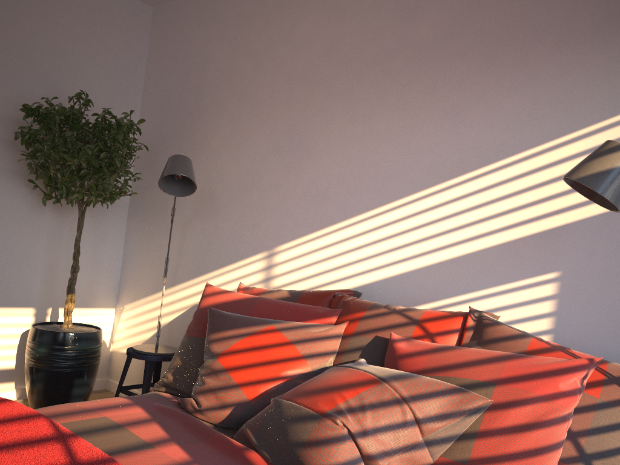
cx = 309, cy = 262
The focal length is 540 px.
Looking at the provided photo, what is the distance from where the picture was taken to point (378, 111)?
2750 mm

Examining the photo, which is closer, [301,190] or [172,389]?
[172,389]

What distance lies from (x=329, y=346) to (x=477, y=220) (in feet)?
2.88

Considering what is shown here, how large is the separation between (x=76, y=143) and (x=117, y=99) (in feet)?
2.47

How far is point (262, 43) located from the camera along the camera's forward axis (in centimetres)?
331

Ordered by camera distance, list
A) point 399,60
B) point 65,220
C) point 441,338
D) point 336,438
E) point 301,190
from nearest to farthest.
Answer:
point 336,438 → point 441,338 → point 399,60 → point 301,190 → point 65,220

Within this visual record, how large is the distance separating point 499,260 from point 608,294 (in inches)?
17.2

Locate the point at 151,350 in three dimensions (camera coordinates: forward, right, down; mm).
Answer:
(3205, -950, 531)

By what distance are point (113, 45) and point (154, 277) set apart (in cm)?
170

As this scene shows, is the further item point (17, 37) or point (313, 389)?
point (17, 37)

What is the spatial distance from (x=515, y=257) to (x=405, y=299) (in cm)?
55

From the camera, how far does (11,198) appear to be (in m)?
3.41

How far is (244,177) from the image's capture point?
3318 mm

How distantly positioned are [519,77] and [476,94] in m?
0.19

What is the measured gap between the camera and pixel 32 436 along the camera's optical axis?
4.41ft

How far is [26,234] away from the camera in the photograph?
3506mm

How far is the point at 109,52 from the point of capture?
383cm

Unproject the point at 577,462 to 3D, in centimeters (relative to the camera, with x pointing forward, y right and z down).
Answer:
(162, 81, 61)

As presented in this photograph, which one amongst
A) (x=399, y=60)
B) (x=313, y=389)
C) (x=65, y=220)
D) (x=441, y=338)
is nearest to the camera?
(x=313, y=389)

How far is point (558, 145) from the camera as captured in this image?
220 cm

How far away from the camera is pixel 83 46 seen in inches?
145

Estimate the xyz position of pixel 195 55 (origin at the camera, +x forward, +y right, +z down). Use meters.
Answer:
(3.71, -0.79, -1.43)

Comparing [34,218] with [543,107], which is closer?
[543,107]
